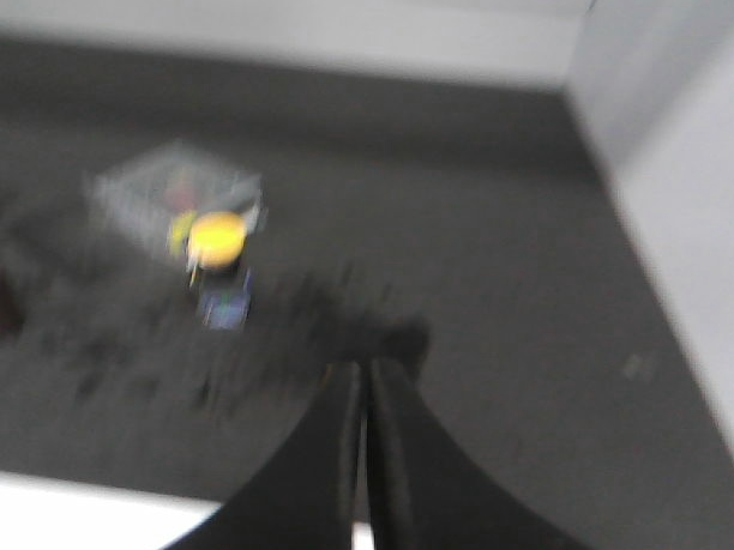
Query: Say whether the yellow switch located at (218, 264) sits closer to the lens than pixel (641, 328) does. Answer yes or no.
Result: Yes.
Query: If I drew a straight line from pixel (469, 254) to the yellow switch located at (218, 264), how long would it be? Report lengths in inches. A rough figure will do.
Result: 9 inches.
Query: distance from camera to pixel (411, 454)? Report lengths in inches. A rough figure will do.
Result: 3 inches.
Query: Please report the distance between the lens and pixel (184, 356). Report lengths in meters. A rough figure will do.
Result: 0.43 meters.
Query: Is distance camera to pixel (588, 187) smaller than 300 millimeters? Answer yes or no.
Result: No.
